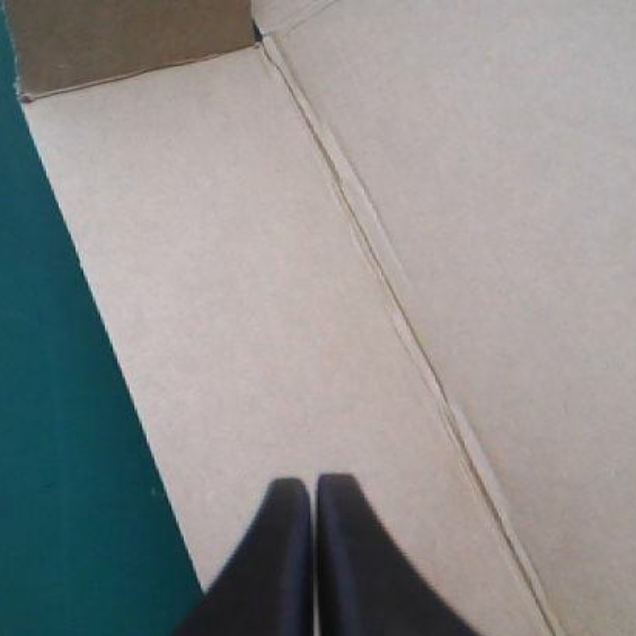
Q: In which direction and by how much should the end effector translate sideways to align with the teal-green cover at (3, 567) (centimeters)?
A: Left 12 cm.
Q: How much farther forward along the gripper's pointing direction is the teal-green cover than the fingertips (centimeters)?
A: About 16 cm.
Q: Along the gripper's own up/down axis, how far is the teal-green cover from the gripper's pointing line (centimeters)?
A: Down 13 cm.
